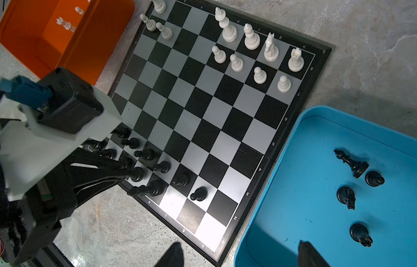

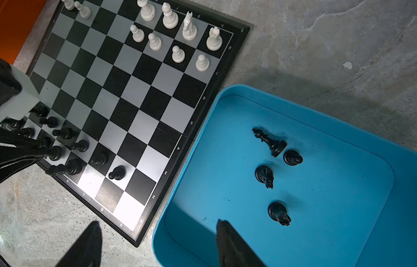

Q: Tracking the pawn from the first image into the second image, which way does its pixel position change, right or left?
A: left
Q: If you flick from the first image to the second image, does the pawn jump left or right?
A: left
